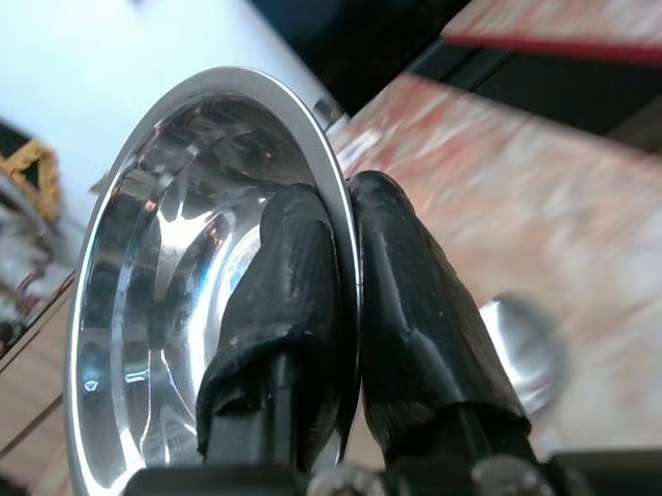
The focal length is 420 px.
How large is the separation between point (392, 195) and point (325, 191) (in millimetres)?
13

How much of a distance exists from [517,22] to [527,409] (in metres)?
0.659

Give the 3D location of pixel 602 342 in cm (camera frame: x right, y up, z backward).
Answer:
(12.3, -4.4, -18.6)

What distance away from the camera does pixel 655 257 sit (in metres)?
0.196

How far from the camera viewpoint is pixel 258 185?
0.508 feet

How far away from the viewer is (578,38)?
1.309 feet

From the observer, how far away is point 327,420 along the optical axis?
0.218 ft

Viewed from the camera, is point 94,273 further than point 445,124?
No

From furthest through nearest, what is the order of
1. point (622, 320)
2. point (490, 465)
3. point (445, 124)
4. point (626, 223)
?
point (445, 124) > point (626, 223) > point (622, 320) > point (490, 465)

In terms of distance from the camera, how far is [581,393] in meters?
0.177

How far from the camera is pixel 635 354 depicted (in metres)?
0.173

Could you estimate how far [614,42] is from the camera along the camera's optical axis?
349 mm

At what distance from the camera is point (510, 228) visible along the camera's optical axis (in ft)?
0.939

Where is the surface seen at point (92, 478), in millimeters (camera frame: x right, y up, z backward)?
(-81, -80, -142)

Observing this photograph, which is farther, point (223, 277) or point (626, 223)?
point (626, 223)

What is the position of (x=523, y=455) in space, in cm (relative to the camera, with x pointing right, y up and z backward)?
(2.9, -3.2, -6.3)

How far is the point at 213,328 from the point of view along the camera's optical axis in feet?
0.555

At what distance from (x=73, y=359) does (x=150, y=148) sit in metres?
0.088

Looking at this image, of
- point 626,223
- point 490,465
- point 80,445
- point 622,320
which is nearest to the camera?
point 490,465

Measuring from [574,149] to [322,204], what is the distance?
287 millimetres

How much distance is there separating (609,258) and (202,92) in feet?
0.689

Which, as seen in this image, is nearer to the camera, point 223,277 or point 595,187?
point 223,277

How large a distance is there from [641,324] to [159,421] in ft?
0.669
